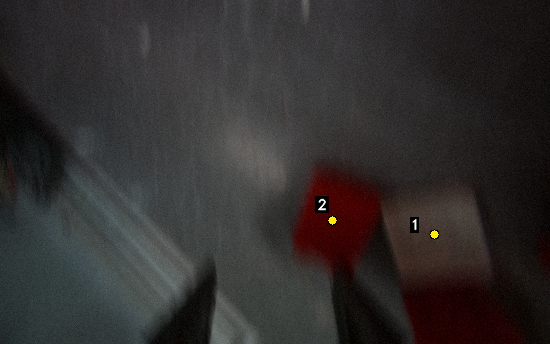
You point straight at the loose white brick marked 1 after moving 0.069 metres to the right and 0.028 metres up.
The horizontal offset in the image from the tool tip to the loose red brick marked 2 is 0.030 metres to the right.
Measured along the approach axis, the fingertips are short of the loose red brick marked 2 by 0.008 metres.
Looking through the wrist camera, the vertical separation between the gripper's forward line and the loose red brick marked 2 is 0.026 metres up.
